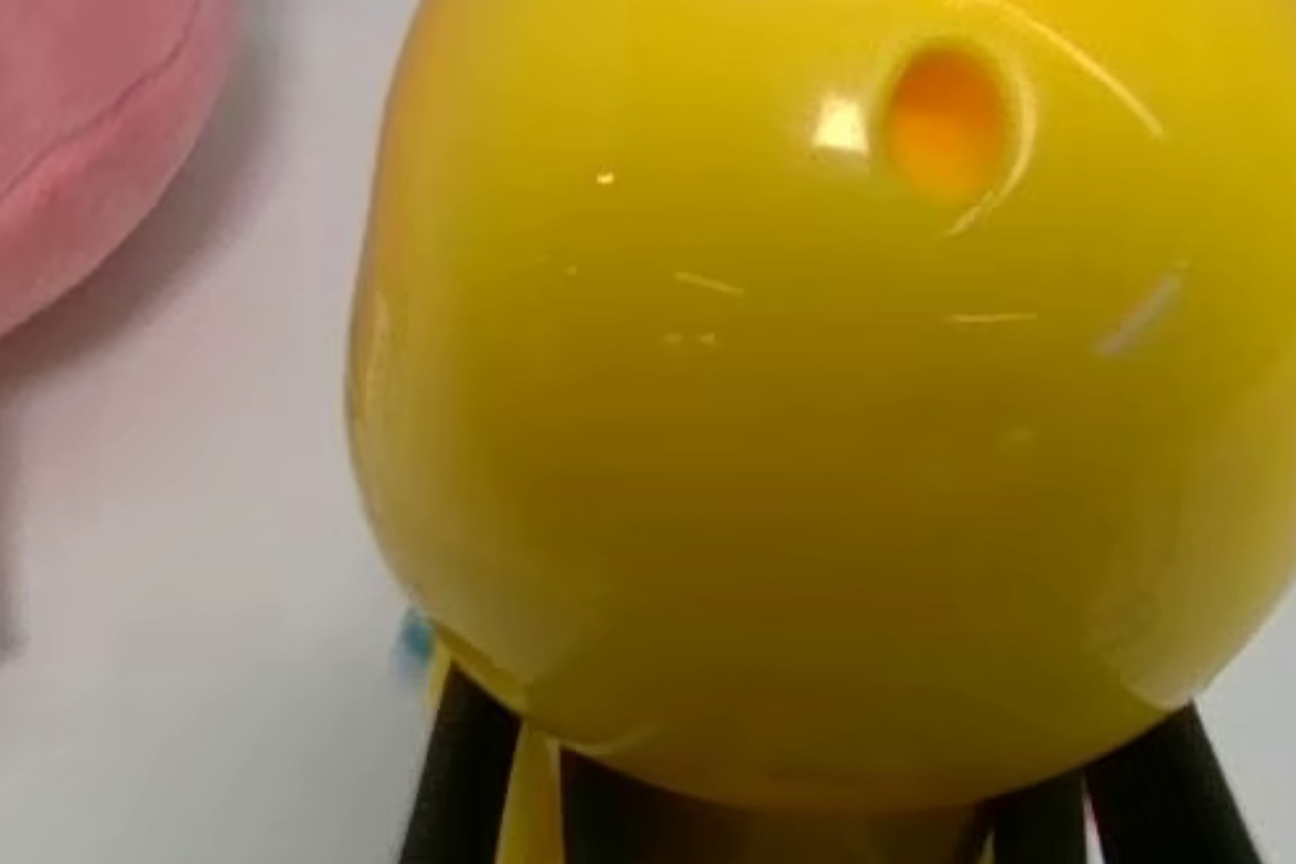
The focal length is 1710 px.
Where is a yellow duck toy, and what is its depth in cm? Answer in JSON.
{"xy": [857, 312], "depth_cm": 7.2}
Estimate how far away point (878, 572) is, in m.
0.08
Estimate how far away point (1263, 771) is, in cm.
18.1
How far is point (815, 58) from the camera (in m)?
0.07
